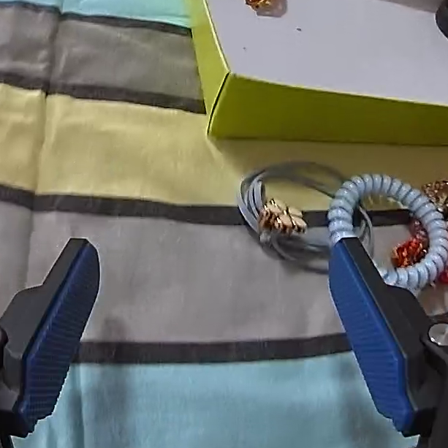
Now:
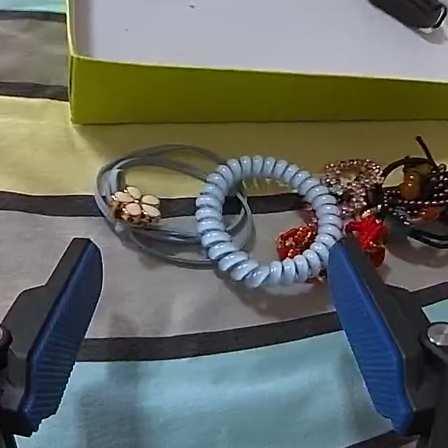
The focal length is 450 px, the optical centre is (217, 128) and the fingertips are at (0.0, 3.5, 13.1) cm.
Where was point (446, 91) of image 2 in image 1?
out of view
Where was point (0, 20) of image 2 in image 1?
[118, 27]
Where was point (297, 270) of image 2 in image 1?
[410, 279]
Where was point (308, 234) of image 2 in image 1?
[419, 246]
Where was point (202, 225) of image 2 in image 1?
[337, 236]
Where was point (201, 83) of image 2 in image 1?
[322, 104]
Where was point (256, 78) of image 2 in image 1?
[364, 102]
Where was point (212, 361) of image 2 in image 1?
[341, 360]
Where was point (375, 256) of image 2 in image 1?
out of view
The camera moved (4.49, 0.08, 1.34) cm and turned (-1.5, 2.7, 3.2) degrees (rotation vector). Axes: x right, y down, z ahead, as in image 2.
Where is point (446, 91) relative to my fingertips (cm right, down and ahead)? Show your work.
Match in image 1: out of view, so can't triangulate
Depth by eye ≈ 21.0 cm
Right of the camera ≈ 11.8 cm
Down from the camera ≈ -1.9 cm
From the fingertips = (right, down, depth) − fingertips = (11.8, -1.9, 21.0) − (0.0, 3.5, 13.1) = (11.8, -5.4, 7.9) cm
Between the fingers? no
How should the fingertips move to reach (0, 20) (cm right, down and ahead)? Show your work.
Match in image 1: (118, 27)
Lens distortion: too large to triangulate
Depth by eye ≈ 19.5 cm
Right of the camera ≈ -10.5 cm
Down from the camera ≈ -5.2 cm
From the fingertips = (right, down, depth) − fingertips = (-10.5, -5.2, 19.5) − (0.0, 3.5, 13.1) = (-10.5, -8.7, 6.4) cm
Between the fingers? no
